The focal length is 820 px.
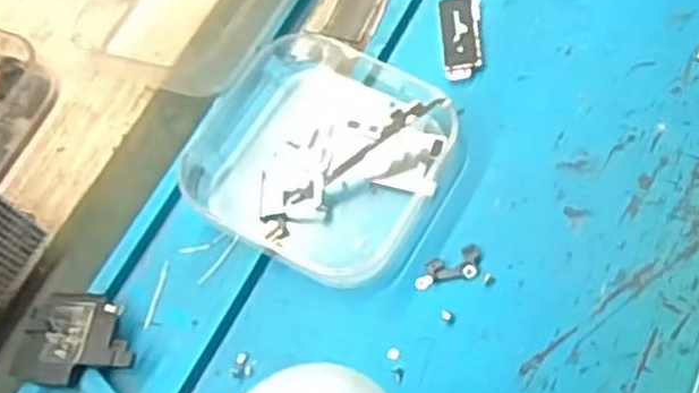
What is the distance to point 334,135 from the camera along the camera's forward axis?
243mm

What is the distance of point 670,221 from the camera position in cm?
20.9

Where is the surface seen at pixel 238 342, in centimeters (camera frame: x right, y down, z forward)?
(-2.8, 3.9, 22.6)

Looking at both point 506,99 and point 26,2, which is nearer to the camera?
point 506,99

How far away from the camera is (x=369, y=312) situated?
0.220 m

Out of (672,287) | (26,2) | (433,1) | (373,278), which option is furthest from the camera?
(26,2)

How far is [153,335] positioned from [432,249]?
0.079 m

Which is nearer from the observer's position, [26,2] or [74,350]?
[74,350]

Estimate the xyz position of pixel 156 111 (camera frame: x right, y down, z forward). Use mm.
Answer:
(-57, -26, 277)

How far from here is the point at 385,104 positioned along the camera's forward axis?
9.66 inches

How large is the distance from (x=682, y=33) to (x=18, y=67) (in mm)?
212

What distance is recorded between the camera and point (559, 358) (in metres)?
0.200

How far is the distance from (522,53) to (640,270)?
0.079m

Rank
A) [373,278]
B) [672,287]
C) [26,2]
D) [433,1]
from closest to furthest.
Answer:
1. [672,287]
2. [373,278]
3. [433,1]
4. [26,2]

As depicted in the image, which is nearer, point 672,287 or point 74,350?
point 672,287

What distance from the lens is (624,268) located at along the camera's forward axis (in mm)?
207

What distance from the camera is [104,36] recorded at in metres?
0.297

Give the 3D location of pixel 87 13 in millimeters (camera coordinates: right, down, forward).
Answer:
(-84, -60, 304)

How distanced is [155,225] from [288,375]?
0.350ft

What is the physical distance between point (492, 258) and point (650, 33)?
0.288 ft

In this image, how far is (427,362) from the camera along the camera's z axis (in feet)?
0.686

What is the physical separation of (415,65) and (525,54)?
34 mm

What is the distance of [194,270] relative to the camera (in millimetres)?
241
